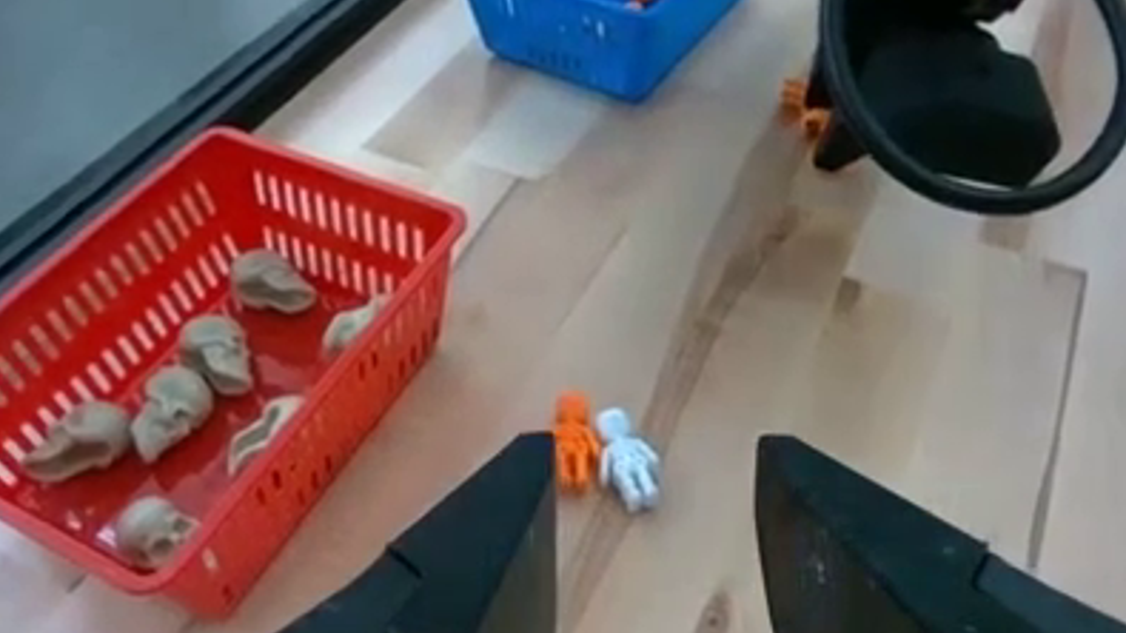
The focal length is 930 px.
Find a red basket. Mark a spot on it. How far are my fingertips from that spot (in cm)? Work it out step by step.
Where the fingertips would meet: at (661, 475), depth ≈ 11.0 cm
Red basket: at (69, 343), depth ≈ 30.5 cm
Forward = object depth - fingertip depth = 30.5 - 11.0 = 19.5 cm
Right of the fingertips ≈ -17.8 cm
Down from the fingertips ≈ -0.9 cm
Distance = √(forward² + right² + down²) = √(19.5² + (-17.8)² + (-0.9)²) = 26.4 cm
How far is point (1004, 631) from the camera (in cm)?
6.3
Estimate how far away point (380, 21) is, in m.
0.491
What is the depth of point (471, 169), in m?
0.411
